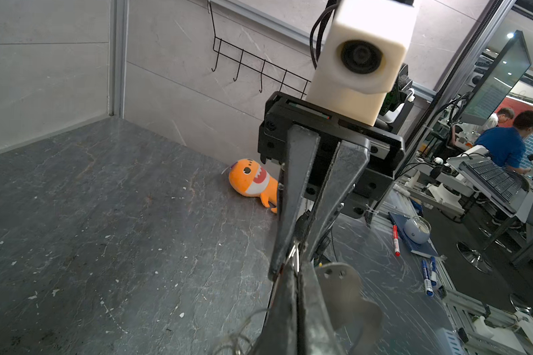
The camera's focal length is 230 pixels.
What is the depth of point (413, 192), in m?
1.207
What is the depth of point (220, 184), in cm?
73.1
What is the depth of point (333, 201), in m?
0.124
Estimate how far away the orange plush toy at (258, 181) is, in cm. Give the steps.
Physical size ≈ 8.9 cm
Endpoints: (250, 196), (265, 170)
Size in the image = sqrt((265 - 250)^2 + (196 - 170)^2) = 30 px
Distance = focal length * physical size / size in the image = 230 * 8.9 / 30 = 68.2 cm
